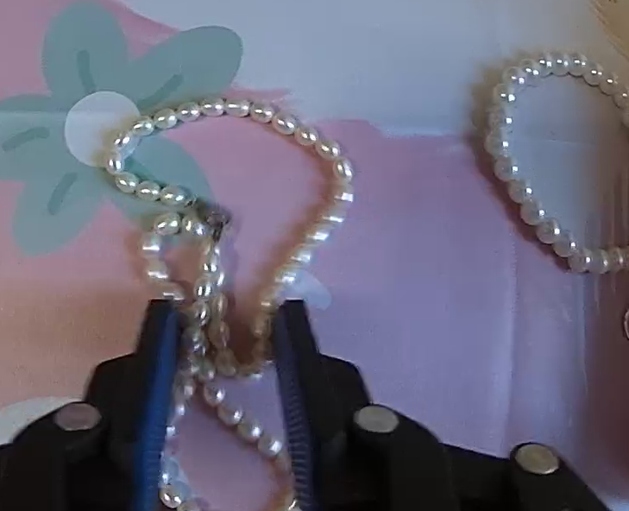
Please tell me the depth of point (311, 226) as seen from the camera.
13.5 cm

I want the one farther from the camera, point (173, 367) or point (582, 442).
Point (582, 442)

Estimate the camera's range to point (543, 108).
15.1 cm

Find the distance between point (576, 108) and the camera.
15.4 cm

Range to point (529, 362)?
14.4 cm

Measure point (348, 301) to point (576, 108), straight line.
9.8 cm

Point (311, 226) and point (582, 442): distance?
11.1 cm

